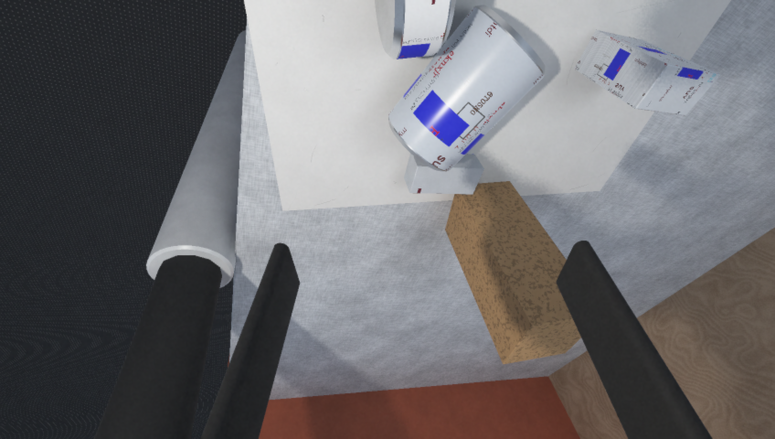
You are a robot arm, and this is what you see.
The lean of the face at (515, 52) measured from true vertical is 69°.
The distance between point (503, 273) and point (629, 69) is 0.19 m.
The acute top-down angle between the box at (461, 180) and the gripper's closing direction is 12°.
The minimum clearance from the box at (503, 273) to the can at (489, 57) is 0.07 m.
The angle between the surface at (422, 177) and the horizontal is 0°.
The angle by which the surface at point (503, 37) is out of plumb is 48°.
